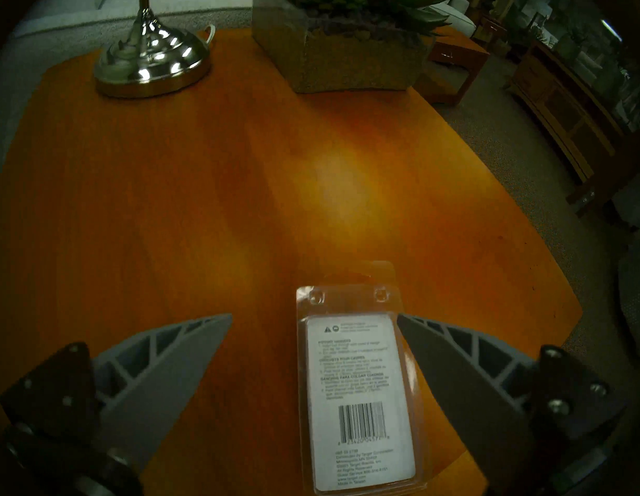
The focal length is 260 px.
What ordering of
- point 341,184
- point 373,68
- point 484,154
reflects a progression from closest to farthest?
point 341,184, point 373,68, point 484,154

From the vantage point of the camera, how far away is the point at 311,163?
0.806 ft

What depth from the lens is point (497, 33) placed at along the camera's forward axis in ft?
7.72

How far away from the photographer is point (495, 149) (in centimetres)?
158.0

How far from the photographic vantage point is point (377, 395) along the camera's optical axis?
141 mm

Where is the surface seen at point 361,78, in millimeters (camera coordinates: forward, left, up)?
(318, -56, 226)

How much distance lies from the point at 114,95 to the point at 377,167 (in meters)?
0.30

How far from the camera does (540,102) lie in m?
1.97

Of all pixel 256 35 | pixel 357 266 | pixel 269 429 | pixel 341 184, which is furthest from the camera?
pixel 256 35

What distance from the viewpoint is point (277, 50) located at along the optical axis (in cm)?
30.2

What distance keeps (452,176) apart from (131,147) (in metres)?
0.34

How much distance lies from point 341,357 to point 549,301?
0.25 meters

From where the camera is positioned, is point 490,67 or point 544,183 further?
point 490,67

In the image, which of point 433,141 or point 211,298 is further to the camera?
point 433,141

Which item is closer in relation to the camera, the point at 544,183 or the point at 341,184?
the point at 341,184

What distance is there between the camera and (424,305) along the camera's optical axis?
19.9 cm

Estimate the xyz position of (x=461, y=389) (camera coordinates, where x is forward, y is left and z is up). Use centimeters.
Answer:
(6.8, -4.1, -4.1)

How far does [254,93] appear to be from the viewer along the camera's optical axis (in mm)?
283

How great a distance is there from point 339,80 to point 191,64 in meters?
0.18

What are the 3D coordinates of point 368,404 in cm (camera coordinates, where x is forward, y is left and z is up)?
(13.8, -2.8, -9.0)

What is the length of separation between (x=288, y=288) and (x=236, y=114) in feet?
0.66

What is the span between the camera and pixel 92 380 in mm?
49

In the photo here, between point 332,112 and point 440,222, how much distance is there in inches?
7.09
